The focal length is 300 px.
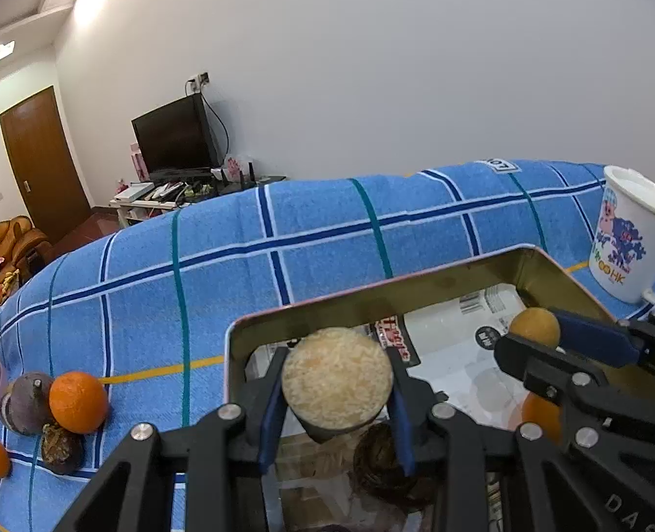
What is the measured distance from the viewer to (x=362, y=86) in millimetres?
1052

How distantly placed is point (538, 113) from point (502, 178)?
3.053ft

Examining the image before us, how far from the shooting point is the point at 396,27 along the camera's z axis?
0.83 m

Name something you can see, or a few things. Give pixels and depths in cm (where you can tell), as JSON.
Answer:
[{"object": "wrinkled dark fruit", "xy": [62, 449]}, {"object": "dark purple fruit", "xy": [28, 403]}, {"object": "gold metal tray", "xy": [369, 291], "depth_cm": 16.2}]

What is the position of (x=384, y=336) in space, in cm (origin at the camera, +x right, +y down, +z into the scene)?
(3.5, 4.3, 17.8)

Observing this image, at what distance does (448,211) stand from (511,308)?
0.09 m

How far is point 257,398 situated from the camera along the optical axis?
84 mm

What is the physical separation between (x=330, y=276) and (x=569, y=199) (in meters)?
0.27

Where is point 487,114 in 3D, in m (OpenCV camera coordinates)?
(0.583, -0.568, 0.885)

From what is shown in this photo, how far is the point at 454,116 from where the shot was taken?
0.96 m

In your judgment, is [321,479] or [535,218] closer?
[321,479]

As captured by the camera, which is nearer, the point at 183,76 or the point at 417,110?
the point at 417,110

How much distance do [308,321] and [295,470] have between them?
83mm

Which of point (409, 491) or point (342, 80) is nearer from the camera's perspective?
point (409, 491)

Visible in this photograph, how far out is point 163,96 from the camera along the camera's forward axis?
1.53 m

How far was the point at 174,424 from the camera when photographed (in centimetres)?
14.6

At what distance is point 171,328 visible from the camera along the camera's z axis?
199 millimetres

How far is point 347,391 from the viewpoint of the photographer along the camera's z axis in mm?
86
